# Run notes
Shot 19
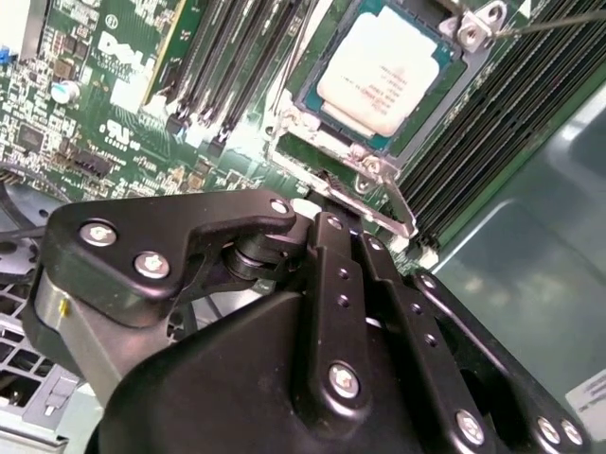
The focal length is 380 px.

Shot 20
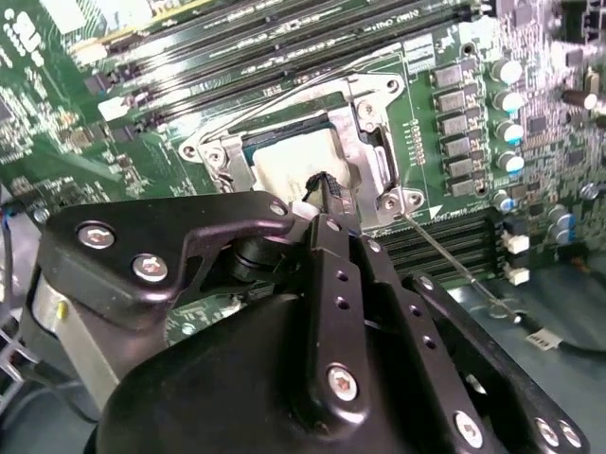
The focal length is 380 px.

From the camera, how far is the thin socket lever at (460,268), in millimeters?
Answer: 201 millimeters
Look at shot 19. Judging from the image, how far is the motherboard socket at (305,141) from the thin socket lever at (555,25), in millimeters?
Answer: 109 millimeters
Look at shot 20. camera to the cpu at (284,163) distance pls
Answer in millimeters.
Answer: 168 millimeters
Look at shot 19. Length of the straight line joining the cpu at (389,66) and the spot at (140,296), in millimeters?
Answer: 142 millimeters
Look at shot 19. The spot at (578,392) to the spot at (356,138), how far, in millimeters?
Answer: 132 millimeters
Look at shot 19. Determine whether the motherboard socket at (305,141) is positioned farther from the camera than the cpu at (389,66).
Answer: yes
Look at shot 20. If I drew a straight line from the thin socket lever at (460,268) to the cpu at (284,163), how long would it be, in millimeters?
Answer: 111 millimeters
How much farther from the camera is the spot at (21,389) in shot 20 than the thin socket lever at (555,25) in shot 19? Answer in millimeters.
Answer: 117 millimeters
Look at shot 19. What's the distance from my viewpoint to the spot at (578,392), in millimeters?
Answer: 123 millimeters
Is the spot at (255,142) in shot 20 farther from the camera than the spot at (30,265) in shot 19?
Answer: no
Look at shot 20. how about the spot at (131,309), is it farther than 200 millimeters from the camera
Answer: no
